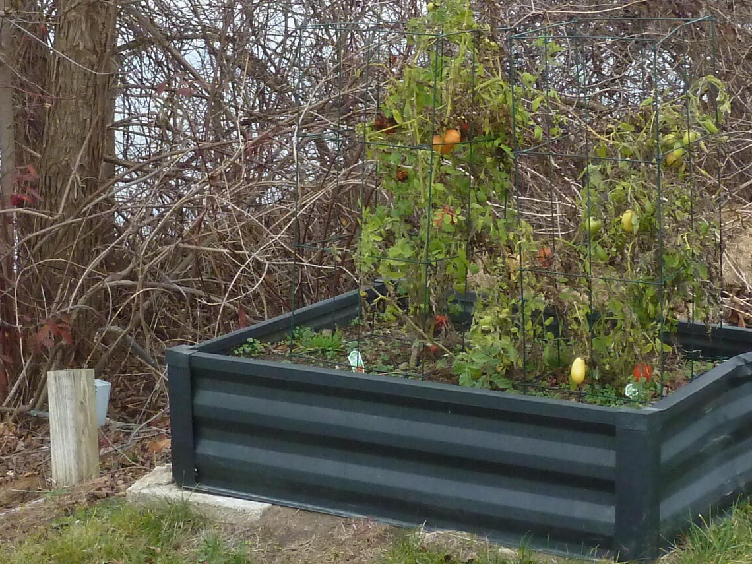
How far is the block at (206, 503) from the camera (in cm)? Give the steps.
Opposite edges: (135, 481), (266, 510)
Physical span ~ 30.9 cm
Span in the image = sqrt((266 - 135)**2 + (510 - 481)**2) = 134 px
Focal length ~ 2120 px
Depth = focal length * physical span / span in the image = 2120 * 30.9 / 134 = 488.9 cm
